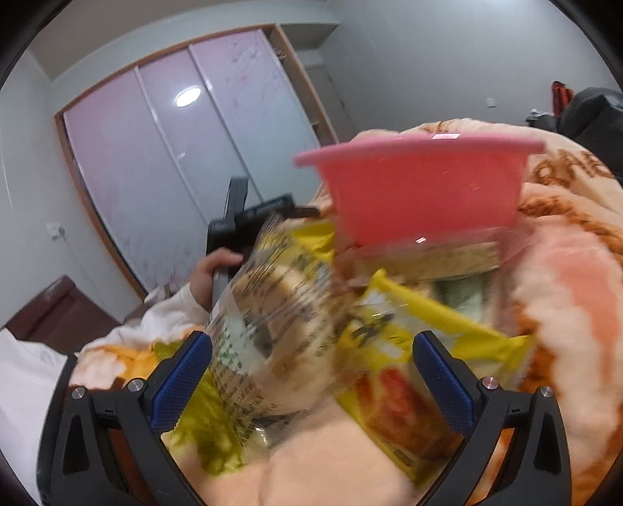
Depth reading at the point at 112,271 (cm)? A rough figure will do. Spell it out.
One hundred seventy-two centimetres

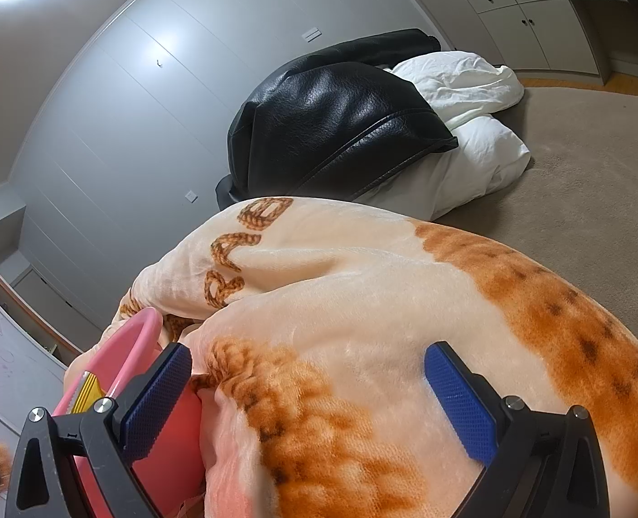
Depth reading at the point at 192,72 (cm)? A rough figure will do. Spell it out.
Two hundred thirty-one centimetres

